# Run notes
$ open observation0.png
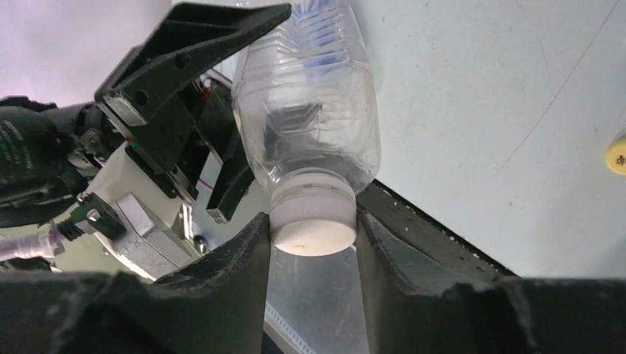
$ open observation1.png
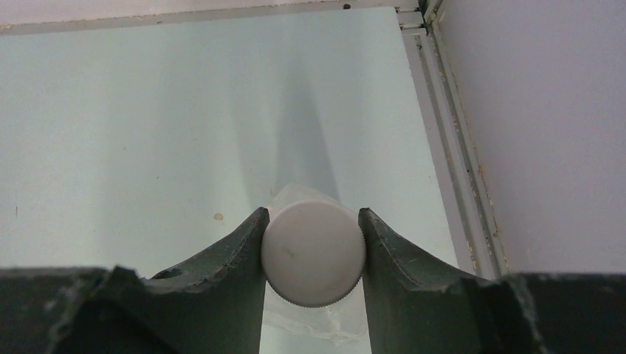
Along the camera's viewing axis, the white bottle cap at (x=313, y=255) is 0.12 m out.
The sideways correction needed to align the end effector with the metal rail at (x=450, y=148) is 0.17 m to the right.
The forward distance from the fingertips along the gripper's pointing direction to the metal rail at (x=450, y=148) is 0.21 m.
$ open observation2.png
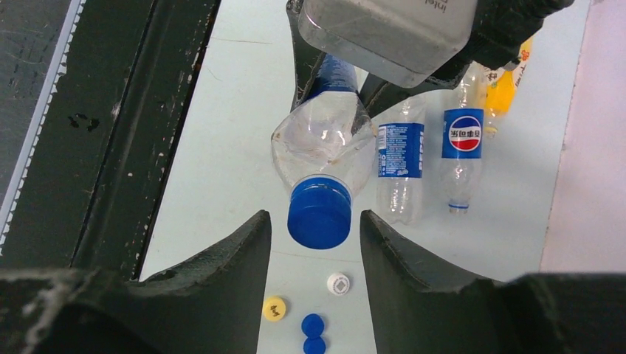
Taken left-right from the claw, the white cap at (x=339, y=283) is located 0.03 m to the right.
